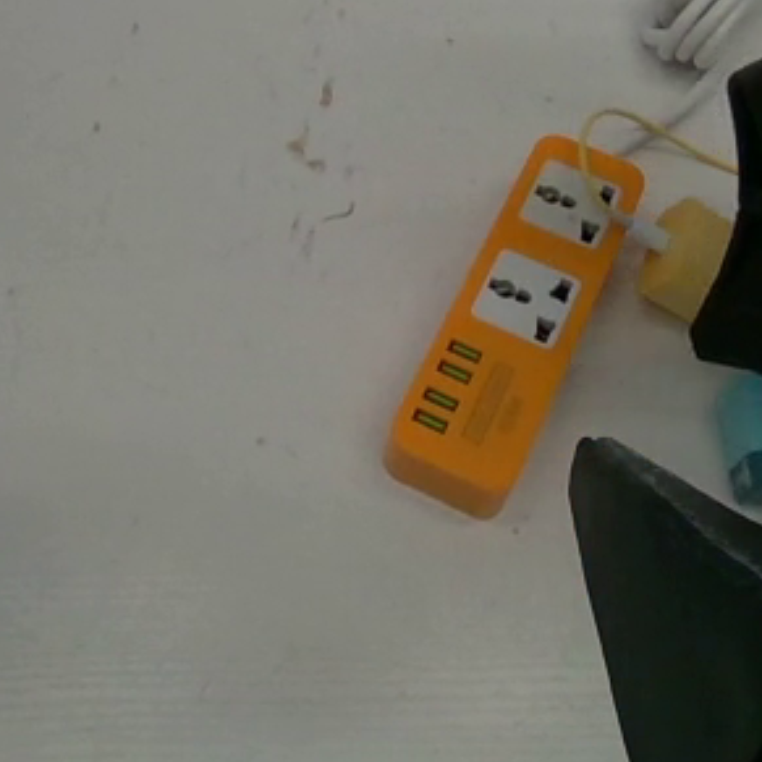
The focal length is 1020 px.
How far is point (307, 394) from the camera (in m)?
0.41
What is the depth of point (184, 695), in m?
0.35
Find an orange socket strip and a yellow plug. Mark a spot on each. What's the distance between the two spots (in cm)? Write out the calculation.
Orange socket strip: at (485, 386), depth: about 37.3 cm
Yellow plug: at (676, 278), depth: about 39.8 cm
Offset in the image plane: about 8.8 cm
Depth offset = 39.8 - 37.3 = 2.5 cm
Straight-line distance = sqrt(offset in the image plane^2 + depth offset^2) = sqrt(8.8^2 + 2.5^2) = 9.1 cm
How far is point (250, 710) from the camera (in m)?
0.35
